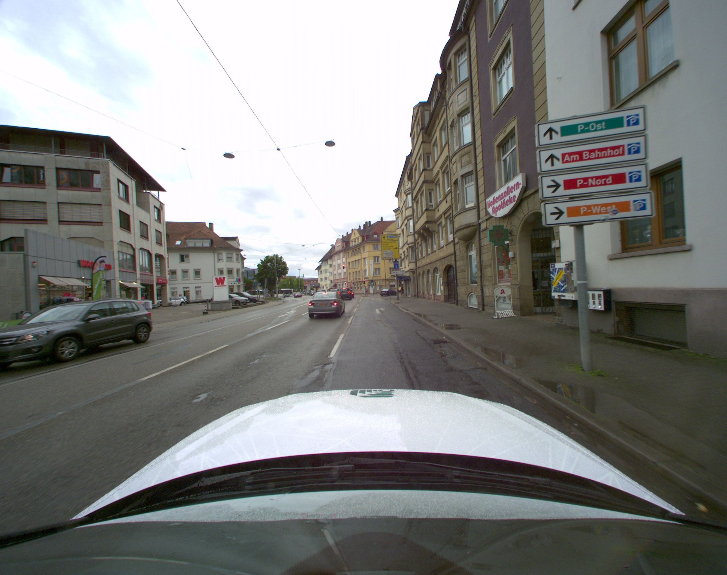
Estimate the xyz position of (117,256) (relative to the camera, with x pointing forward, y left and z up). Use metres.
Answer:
(25.45, 23.54, 2.73)

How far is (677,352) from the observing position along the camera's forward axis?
4.82m

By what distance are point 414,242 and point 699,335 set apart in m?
28.1

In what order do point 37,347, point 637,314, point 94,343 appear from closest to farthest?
1. point 637,314
2. point 37,347
3. point 94,343

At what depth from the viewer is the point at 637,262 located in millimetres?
5816

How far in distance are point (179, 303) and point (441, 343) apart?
147 feet

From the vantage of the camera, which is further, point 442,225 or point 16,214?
point 16,214

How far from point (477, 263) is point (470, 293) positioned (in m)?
2.06

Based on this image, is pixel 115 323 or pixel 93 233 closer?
pixel 115 323

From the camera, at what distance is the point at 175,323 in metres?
17.1

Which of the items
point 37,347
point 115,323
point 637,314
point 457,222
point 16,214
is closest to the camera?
point 637,314

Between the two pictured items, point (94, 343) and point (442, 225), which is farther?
point (442, 225)

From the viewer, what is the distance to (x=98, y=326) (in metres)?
8.03

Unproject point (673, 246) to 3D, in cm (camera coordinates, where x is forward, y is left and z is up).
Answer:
(509, -570, 74)

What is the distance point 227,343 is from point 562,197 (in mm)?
8719

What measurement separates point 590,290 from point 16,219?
39.2 metres

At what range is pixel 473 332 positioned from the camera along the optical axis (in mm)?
8261

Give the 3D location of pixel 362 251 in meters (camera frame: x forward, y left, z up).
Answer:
(75.74, 1.77, 9.32)

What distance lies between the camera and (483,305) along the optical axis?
45.1 ft

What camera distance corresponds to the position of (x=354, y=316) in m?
14.6

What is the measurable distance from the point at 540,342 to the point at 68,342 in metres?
12.0

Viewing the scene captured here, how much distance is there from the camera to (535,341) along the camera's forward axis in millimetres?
6551

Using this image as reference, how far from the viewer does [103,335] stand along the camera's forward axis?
8252mm
